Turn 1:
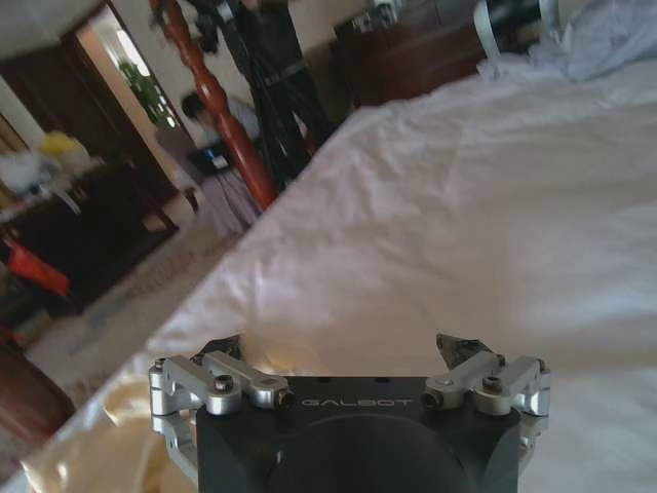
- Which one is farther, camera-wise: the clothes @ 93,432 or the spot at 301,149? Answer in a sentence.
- My answer is the spot at 301,149.
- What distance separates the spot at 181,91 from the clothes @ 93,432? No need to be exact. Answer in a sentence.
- The distance is about 14 feet.
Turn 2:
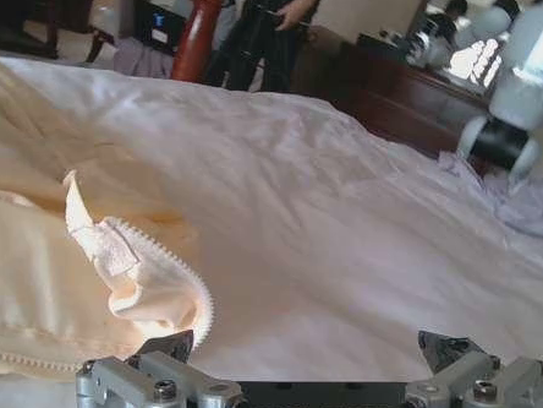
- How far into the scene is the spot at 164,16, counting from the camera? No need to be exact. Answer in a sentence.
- I'd estimate 9 feet.
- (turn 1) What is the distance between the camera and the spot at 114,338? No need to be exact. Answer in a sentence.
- That's 8 feet.
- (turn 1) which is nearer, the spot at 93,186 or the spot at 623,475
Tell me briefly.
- Should be the spot at 623,475.
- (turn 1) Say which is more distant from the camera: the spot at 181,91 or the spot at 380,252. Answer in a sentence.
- That would be the spot at 181,91.
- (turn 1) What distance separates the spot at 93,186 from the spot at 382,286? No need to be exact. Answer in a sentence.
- I get 11 feet.
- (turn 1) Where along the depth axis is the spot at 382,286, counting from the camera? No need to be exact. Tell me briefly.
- Estimated at 2 feet.
